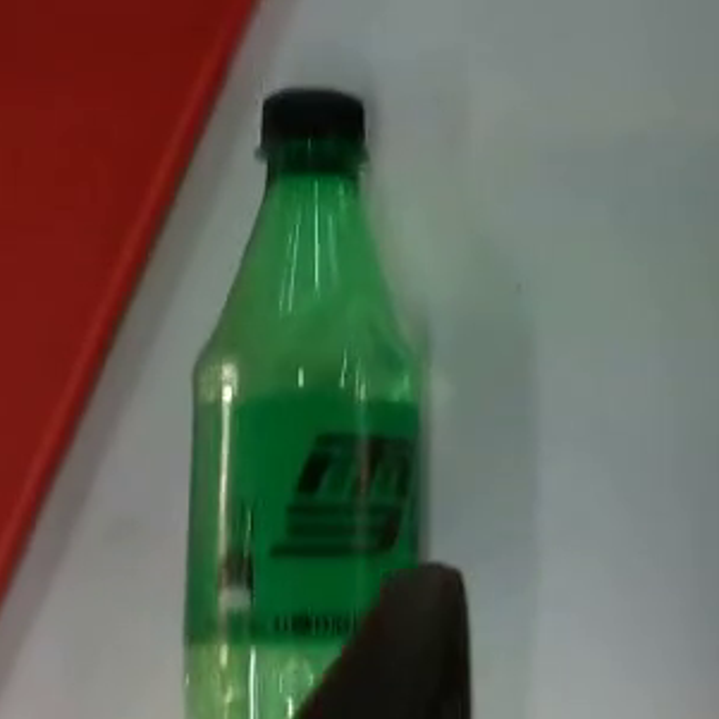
the label width, estimated ... 2.3 inches.
the label depth estimate ... 14.3 inches.
